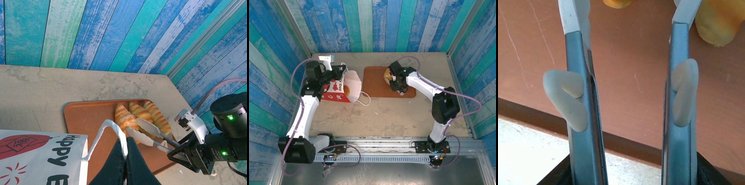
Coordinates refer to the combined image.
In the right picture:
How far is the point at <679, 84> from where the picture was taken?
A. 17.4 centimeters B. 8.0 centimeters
B.
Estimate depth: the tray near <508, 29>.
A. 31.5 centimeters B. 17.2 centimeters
B.
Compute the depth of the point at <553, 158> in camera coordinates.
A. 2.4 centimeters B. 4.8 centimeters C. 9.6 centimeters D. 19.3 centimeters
D.
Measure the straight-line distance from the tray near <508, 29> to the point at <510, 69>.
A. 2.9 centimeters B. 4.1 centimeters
A.
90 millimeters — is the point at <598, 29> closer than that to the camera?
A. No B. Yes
A.
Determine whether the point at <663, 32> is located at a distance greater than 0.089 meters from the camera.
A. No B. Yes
B.
